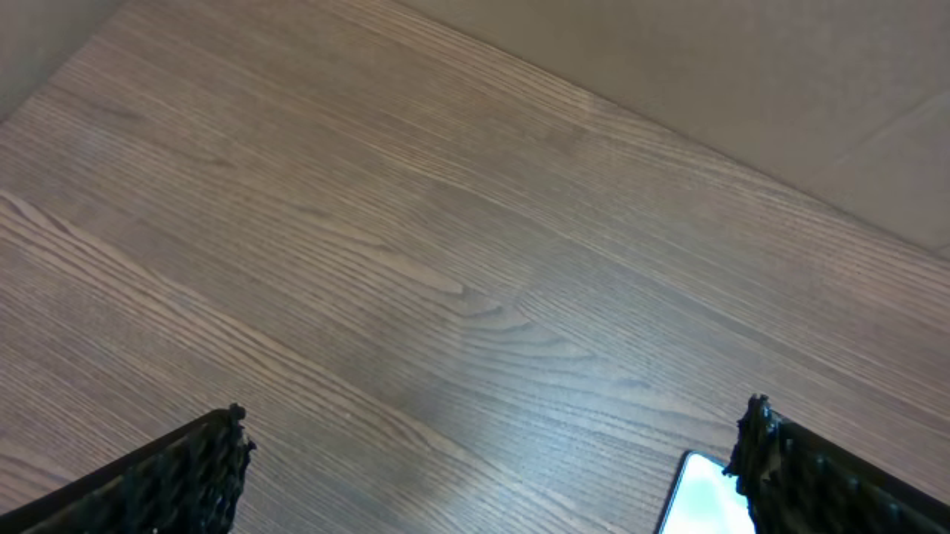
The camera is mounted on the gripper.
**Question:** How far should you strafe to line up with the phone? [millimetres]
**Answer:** 190 millimeters to the right

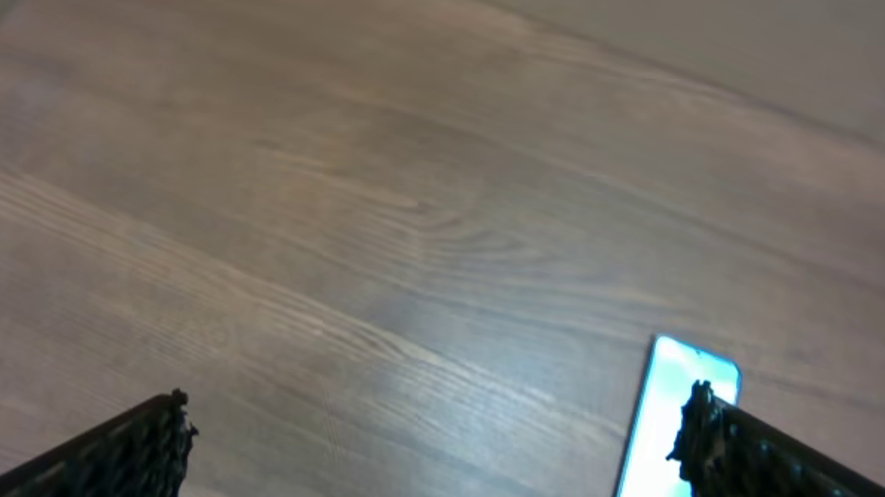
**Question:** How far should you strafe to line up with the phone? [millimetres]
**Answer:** 184 millimeters to the right

